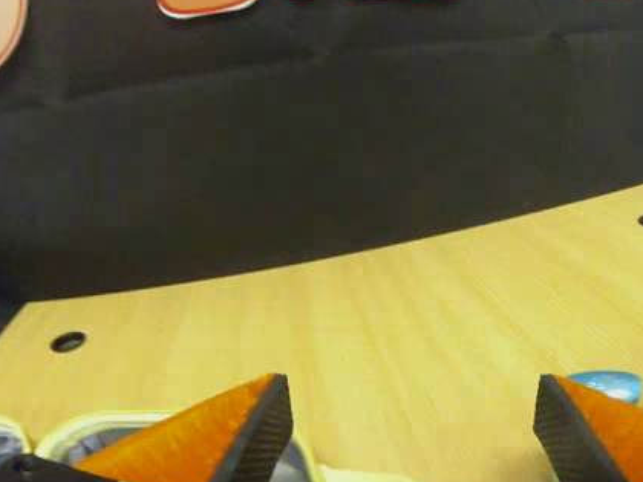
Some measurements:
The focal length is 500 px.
Operator: How much farther into the scene does the spot at pixel [247, 337] lie than the spot at pixel [593, 306]?
[A] 4.6 inches
[B] 3.1 inches
[C] 2.2 inches
[D] 1.5 inches
Robot: [B] 3.1 inches
Operator: Check which of the spot at pixel [302, 152] and the light wooden table at [427, 334] is farther from the camera.
[A] the spot at pixel [302, 152]
[B] the light wooden table at [427, 334]
Robot: [A] the spot at pixel [302, 152]
Operator: Say how far the light wooden table at [427, 334] is from the spot at pixel [86, 75].
[A] 21.7 inches
[B] 9.9 inches
Robot: [A] 21.7 inches
Operator: What's the camera's distance to the spot at pixel [86, 75]?
[A] 21.6 inches
[B] 5.5 inches
[C] 10.9 inches
Robot: [A] 21.6 inches
Operator: Could you estimate how far the spot at pixel [502, 158] is from the camera?
[A] 13.6 inches
[B] 27.3 inches
[C] 55.1 inches
Robot: [B] 27.3 inches
Operator: how far is the spot at pixel [629, 253] from the spot at pixel [502, 158] in real life
[A] 6.8 inches
[B] 10.0 inches
[C] 21.5 inches
[D] 14.6 inches
Robot: [B] 10.0 inches
Operator: Please report the distance between the lens and the spot at pixel [629, 253].
[A] 22.8 inches
[B] 2.4 inches
[C] 10.8 inches
[D] 5.1 inches
Robot: [A] 22.8 inches
Operator: Can you tell how far the spot at pixel [46, 37] is from the camera?
[A] 20.1 inches
[B] 12.8 inches
[C] 31.6 inches
[D] 8.2 inches
Robot: [A] 20.1 inches
